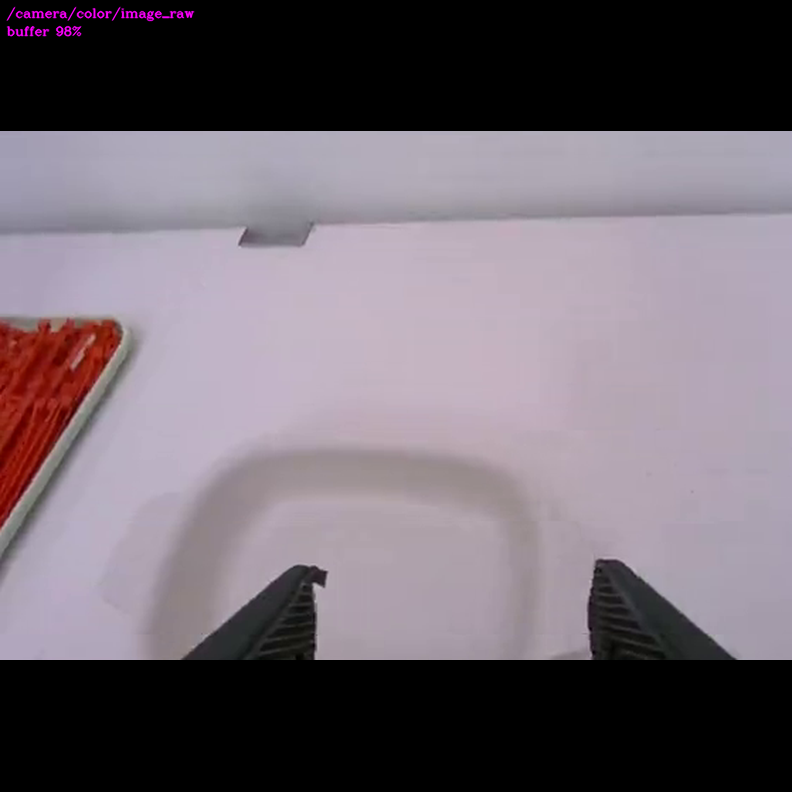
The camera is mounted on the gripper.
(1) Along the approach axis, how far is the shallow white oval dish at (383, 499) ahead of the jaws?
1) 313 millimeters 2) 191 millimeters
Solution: 2
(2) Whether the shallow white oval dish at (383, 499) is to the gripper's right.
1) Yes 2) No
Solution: 2
